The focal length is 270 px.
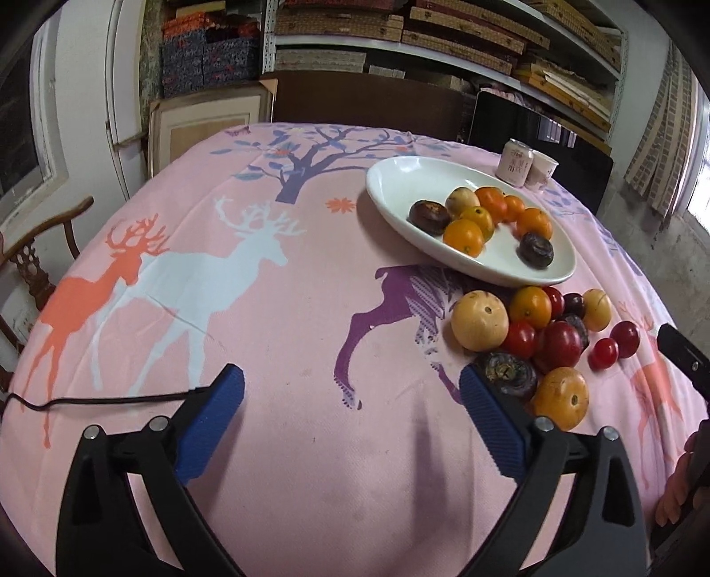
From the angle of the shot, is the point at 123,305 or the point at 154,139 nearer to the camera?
the point at 123,305

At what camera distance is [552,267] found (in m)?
0.23

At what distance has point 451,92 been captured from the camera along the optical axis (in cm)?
90.7

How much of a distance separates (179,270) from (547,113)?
1.70 meters

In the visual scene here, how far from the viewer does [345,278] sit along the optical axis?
8.27 inches

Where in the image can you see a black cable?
(89, 401)

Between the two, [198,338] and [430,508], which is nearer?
[430,508]

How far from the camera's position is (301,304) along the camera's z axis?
0.610ft

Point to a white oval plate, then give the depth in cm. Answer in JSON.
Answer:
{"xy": [399, 177], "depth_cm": 31.7}

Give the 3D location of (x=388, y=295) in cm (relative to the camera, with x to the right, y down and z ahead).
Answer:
(2.8, 0.2, 20.3)

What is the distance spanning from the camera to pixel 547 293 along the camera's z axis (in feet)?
0.63

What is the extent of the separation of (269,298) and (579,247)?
439mm

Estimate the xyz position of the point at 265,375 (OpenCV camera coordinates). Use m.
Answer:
(-0.049, 0.047, 0.145)

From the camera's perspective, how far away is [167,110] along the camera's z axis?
2.760 ft

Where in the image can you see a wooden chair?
(38, 282)

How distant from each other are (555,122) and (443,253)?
135.2 cm

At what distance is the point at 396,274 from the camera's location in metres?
0.22

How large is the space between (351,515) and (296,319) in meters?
0.12

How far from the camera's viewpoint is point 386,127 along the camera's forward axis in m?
1.03

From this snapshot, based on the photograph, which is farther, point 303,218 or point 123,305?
point 303,218
